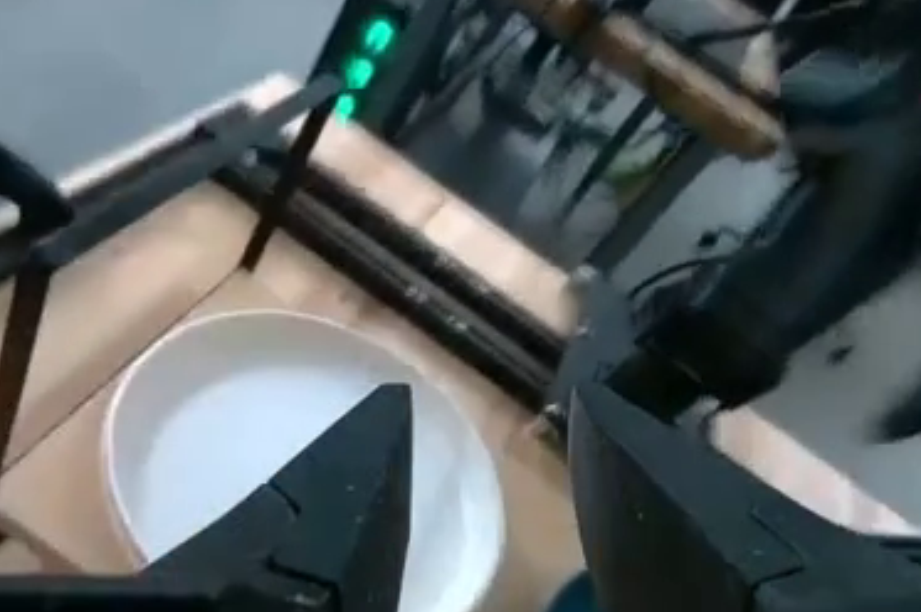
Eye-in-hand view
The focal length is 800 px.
From the wrist camera, does the white plate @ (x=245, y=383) show up left or right of the gripper? Answer in a sentence.
The side of the gripper that the white plate is on is the left.
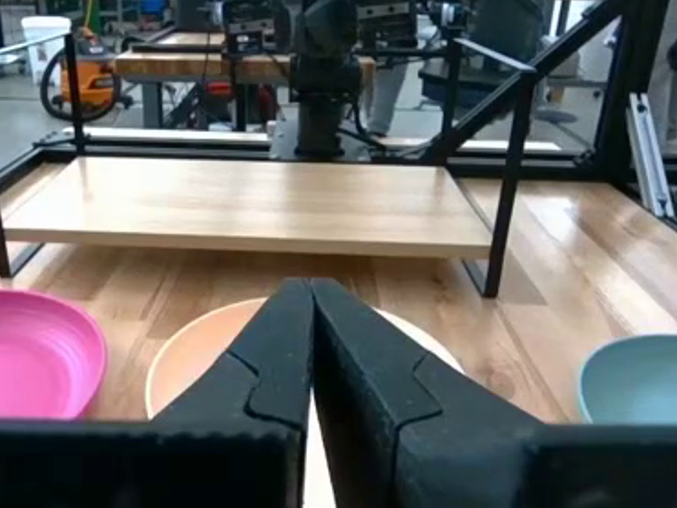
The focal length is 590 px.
From the wrist camera, does the light teal plate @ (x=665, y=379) show up left or right of the gripper? Answer in a sentence.
The side of the gripper that the light teal plate is on is the right.
